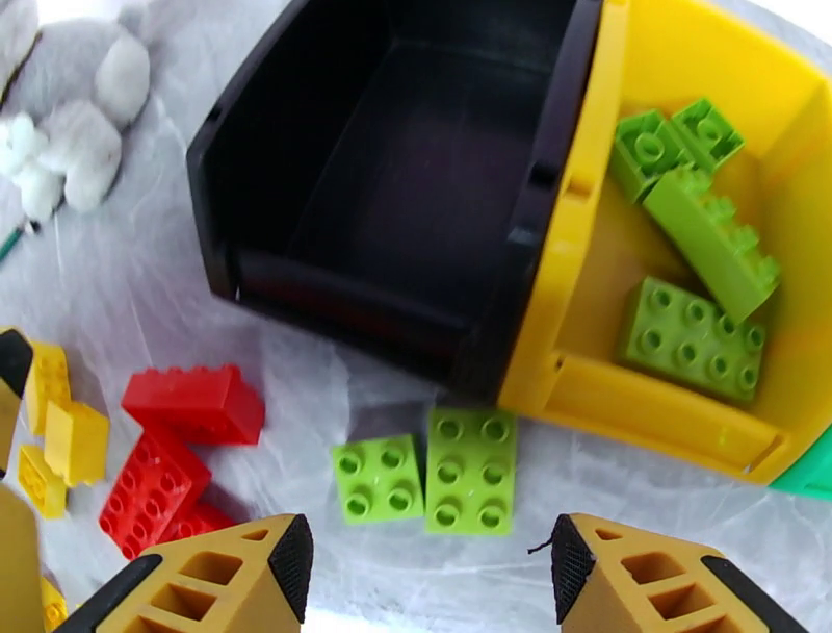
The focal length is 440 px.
If a tool must reach the green lego seen at x=741, y=278 from the side facing the light green studded plastic brick seen at x=472, y=445, is that right or left, from the camera's view? -> Left.
Is the list [the light green studded plastic brick seen at x=472, y=445, the green lego seen at x=741, y=278] already sorted by image x from smallest to largest, with x growing rightward? -> Yes.
Which way should the yellow plastic bin seen at x=666, y=53 be pushed to move it toward the middle of the photo, right or left? -> Left.
Where should a robot be, right or left of the yellow plastic bin seen at x=666, y=53, to push it away from the side edge of the picture it's nearest? -> Right.
